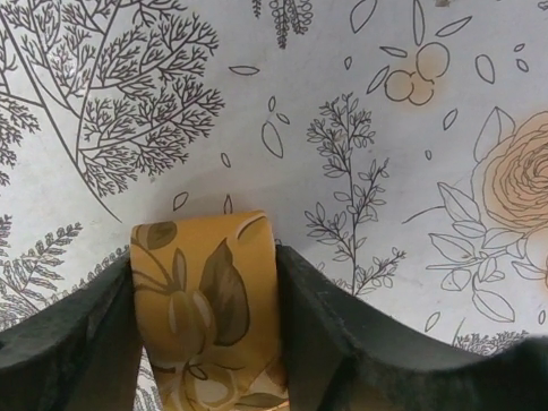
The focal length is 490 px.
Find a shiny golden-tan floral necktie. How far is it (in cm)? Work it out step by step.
Pixel: (203, 258)
Edges: (145, 347), (278, 334)
Size in the image = √((278 − 145)² + (347 − 334)²) = 134 px
Real size ≈ 3.3 cm
Distance from the camera = focal length × real size ÷ size in the image = 490 × 3.3 ÷ 134 = 12.1 cm
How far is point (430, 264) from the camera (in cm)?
15.4
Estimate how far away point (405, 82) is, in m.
0.13
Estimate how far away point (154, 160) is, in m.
0.14
